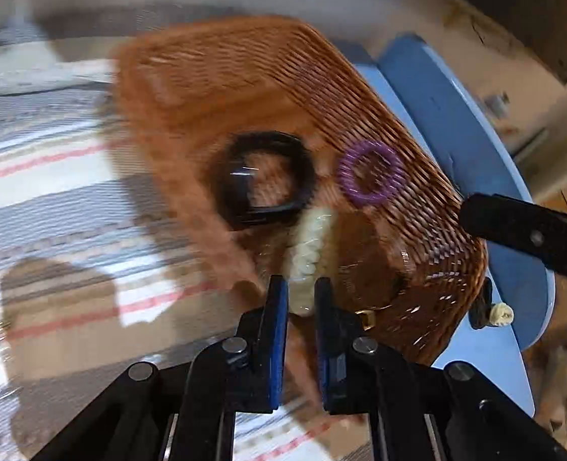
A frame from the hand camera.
**Question:** What is the Euclidean distance between the surface at (145, 298) and the wicker basket near (216, 71)? (Use n/a if it's out of view.)
**Answer:** About 7.4 in.

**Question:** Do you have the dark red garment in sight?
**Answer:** Nope.

